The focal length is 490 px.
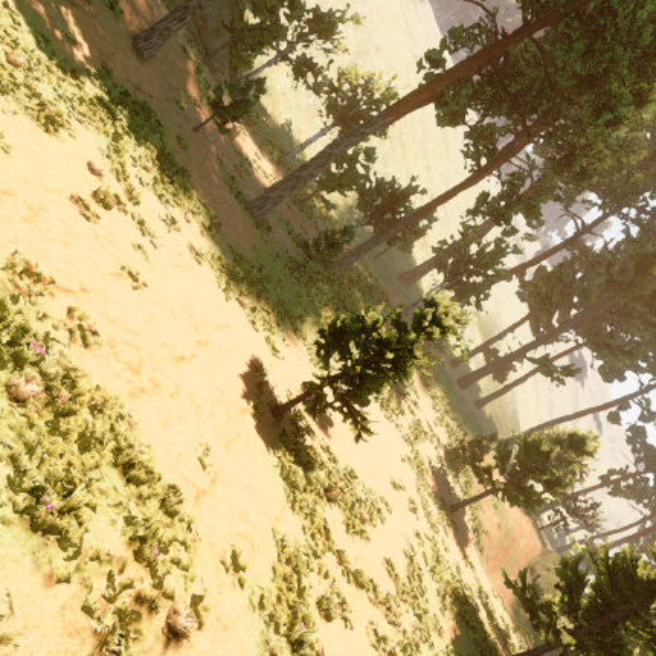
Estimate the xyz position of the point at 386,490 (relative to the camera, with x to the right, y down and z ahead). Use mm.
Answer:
(2370, 6631, 20185)

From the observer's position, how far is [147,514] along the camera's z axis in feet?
22.4

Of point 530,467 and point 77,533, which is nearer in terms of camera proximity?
point 77,533

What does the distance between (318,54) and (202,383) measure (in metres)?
44.6

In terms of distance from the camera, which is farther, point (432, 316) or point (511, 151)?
point (511, 151)

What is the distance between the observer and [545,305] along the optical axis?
38.4m

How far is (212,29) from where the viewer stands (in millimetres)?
27072

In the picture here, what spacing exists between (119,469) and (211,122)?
2086cm

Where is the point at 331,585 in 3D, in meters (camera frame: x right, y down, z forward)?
(0.07, 6.20, 11.91)

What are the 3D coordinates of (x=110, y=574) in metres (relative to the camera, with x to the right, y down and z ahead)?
(-2.57, 2.90, 5.72)

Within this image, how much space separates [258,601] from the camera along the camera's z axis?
8890 mm

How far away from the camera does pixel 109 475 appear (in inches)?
259

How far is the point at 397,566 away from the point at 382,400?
11302mm

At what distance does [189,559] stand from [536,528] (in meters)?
43.0

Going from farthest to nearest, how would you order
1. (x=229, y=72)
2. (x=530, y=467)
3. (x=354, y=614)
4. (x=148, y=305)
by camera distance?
(x=229, y=72), (x=530, y=467), (x=354, y=614), (x=148, y=305)

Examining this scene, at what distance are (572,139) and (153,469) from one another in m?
26.7

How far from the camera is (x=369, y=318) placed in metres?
13.1

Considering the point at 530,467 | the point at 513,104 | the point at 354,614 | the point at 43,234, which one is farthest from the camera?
the point at 530,467

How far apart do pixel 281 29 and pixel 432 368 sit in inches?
987

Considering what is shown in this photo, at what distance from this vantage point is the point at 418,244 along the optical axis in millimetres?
55182

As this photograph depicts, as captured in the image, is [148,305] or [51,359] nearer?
[51,359]

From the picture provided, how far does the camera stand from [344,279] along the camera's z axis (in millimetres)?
31486

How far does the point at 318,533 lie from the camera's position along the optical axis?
12.8m
